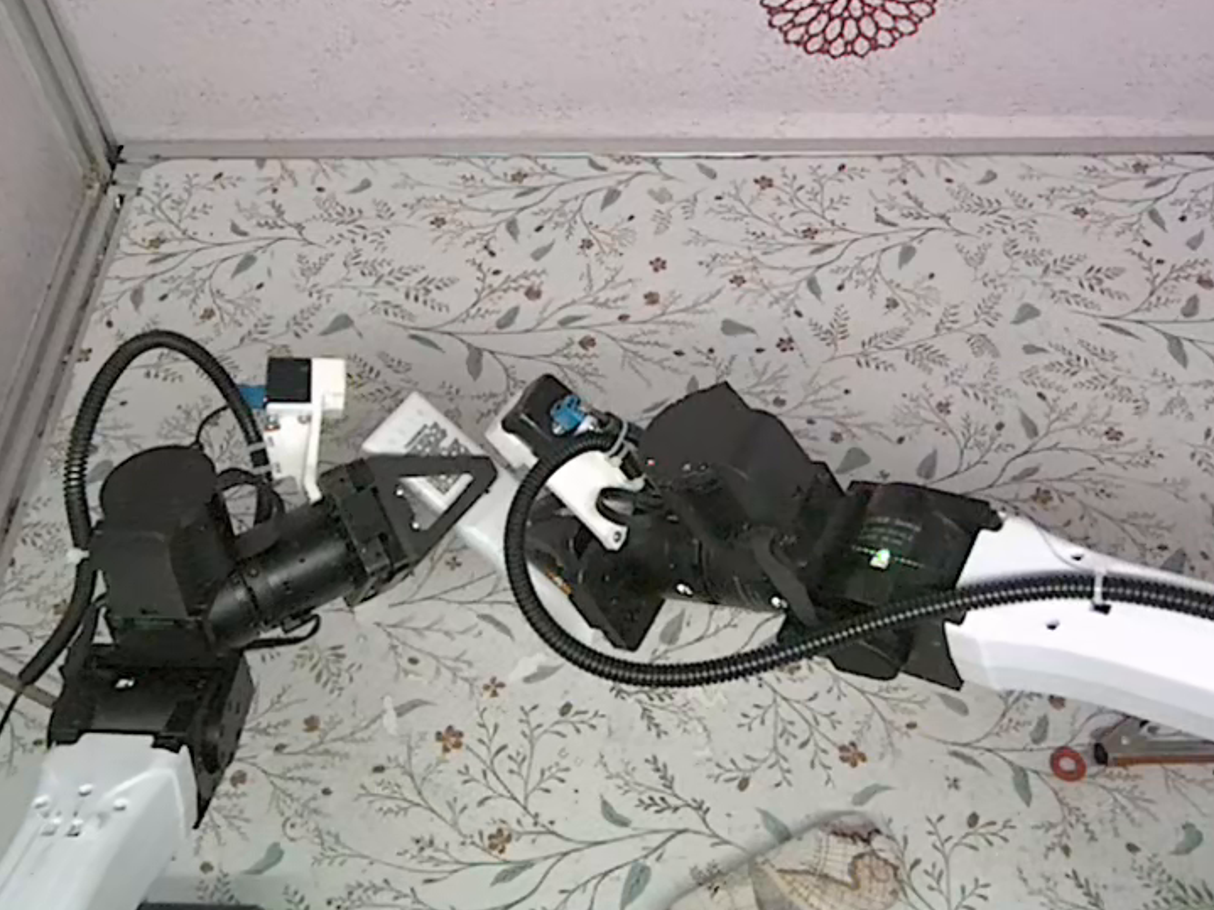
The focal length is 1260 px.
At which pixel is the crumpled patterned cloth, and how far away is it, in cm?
(806, 887), 77.7 cm
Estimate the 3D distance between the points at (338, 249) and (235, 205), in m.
0.119
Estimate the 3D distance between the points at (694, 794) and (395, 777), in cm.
20.3
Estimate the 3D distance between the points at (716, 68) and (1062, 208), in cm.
35.7
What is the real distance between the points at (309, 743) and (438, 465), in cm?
27.1
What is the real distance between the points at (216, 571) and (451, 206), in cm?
58.8
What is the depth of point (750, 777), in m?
0.857
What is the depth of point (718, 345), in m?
1.097
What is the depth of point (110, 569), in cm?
60.6
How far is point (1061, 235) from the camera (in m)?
1.176
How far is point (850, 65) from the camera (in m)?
1.225
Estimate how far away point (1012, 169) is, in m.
1.234
